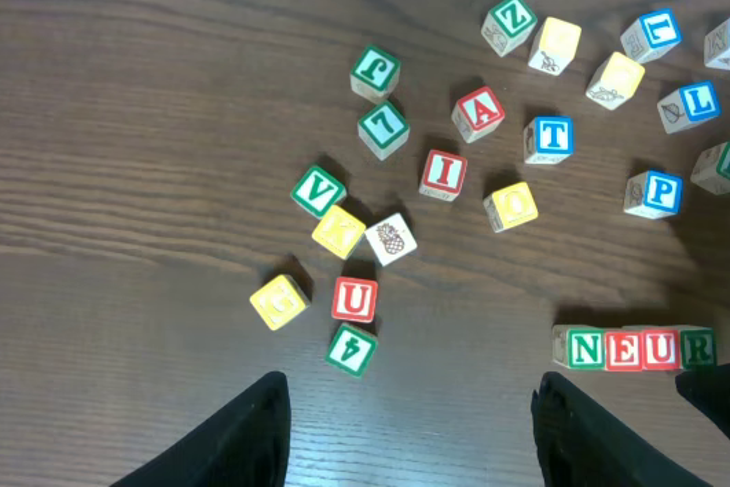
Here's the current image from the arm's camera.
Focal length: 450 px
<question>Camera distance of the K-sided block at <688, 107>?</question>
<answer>14 inches.</answer>
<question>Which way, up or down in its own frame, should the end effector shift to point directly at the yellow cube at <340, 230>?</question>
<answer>Down.</answer>
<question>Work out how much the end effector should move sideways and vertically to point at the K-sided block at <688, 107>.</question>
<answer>Right: 9 inches and up: 0 inches.</answer>
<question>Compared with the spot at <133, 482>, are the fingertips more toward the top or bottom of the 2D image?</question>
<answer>Top.</answer>
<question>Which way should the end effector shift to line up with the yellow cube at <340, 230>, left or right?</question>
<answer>Left.</answer>
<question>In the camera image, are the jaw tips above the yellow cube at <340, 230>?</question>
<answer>No.</answer>
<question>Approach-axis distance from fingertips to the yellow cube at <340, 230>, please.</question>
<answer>9 inches.</answer>
